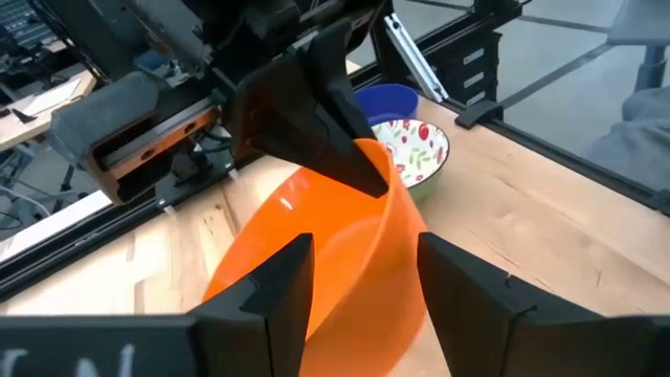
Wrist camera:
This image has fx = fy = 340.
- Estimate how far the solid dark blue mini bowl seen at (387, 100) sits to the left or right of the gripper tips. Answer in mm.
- Right by 60 mm
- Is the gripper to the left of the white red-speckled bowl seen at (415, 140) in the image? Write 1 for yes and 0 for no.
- 1
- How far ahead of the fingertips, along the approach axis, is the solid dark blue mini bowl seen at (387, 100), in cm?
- 40.6 cm
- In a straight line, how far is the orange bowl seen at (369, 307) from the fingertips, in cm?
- 1.7 cm
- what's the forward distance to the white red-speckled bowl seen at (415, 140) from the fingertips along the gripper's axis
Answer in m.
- 0.288 m
